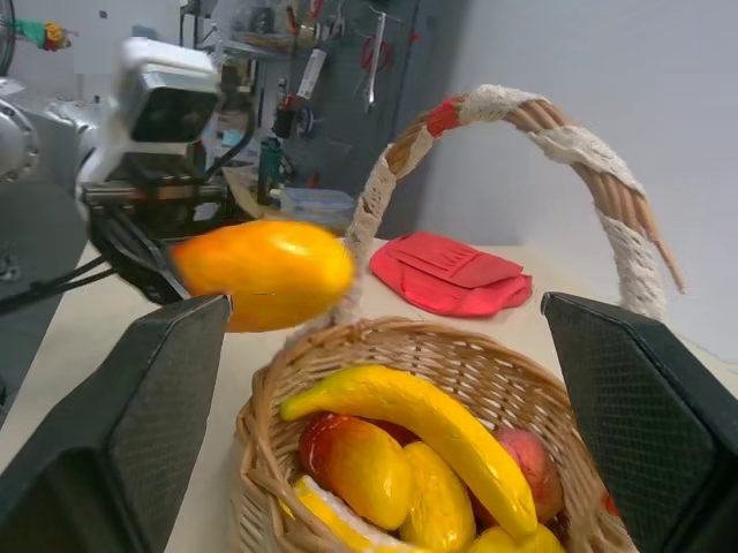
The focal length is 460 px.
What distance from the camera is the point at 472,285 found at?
2.168 feet

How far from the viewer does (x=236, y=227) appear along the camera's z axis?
182mm

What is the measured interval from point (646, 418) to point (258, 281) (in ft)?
0.430

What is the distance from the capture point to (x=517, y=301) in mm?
675

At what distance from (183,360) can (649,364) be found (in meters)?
0.073

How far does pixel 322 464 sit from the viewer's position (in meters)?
0.247

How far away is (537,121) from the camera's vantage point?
0.177 m

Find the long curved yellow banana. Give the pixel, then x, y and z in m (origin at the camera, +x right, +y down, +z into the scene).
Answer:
[418, 426], at (0.033, 0.095, 0.278)

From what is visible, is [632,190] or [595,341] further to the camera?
[632,190]

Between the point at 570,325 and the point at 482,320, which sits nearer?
the point at 570,325

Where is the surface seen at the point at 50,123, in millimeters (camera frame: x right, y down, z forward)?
(-188, -89, 269)

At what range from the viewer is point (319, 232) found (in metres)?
0.183

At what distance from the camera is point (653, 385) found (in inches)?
2.56

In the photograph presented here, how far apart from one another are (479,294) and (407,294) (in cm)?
10.3

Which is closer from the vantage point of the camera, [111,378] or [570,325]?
[111,378]

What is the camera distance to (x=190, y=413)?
0.254 feet

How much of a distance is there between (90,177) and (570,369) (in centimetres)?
23.0

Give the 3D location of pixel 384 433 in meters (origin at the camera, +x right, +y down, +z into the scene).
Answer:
(0.012, 0.092, 0.256)
